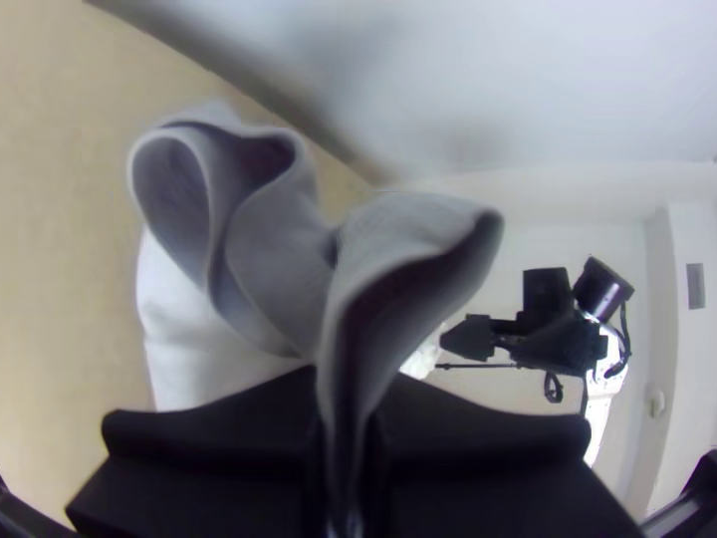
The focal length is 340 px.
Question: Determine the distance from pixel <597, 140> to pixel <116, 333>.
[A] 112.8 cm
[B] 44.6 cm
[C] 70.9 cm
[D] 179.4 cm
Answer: [A]

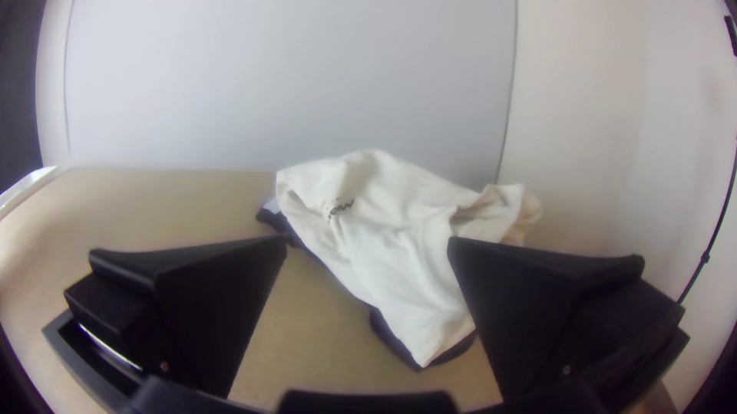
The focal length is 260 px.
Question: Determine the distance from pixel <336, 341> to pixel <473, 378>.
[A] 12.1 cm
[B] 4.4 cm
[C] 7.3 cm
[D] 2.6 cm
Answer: [A]

